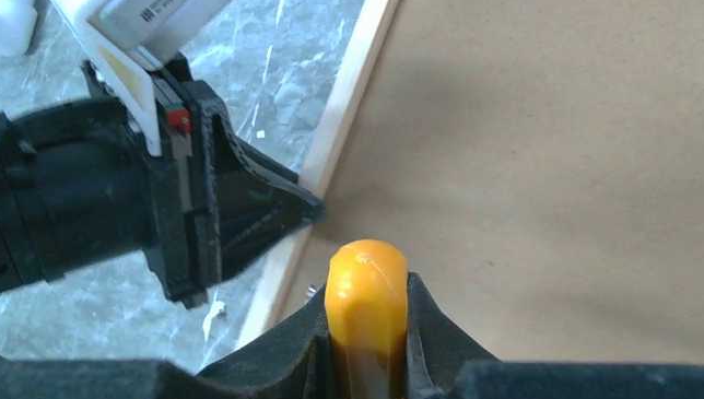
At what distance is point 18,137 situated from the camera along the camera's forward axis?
181 mm

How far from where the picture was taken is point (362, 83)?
0.947ft

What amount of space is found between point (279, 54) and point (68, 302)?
286mm

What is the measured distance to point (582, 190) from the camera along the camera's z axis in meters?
0.222

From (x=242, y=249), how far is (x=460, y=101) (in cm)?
14.0

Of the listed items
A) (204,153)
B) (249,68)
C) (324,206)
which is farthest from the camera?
(249,68)

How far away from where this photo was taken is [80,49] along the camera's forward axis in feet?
1.459

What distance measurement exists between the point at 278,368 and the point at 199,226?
0.485 ft

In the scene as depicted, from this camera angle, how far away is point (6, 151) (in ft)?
0.580

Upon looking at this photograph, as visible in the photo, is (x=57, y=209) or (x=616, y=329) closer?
(x=57, y=209)

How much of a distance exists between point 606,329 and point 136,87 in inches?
8.82

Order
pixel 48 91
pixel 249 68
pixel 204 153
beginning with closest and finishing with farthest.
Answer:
pixel 204 153, pixel 249 68, pixel 48 91

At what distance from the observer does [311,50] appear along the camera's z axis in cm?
31.9

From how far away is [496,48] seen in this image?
24.9 centimetres

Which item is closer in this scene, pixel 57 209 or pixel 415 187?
pixel 57 209

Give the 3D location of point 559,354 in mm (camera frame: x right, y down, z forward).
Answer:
(103, 77, 224)

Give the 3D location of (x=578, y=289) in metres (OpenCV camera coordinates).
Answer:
(0.112, 0.044, 0.223)

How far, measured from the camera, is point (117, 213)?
187 millimetres

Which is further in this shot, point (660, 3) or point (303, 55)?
point (303, 55)

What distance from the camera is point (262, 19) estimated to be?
34.3 cm

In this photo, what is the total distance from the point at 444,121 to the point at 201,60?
0.669ft

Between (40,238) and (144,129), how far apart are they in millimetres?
55

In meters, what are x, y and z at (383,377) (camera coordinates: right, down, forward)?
(0.002, 0.012, 0.032)
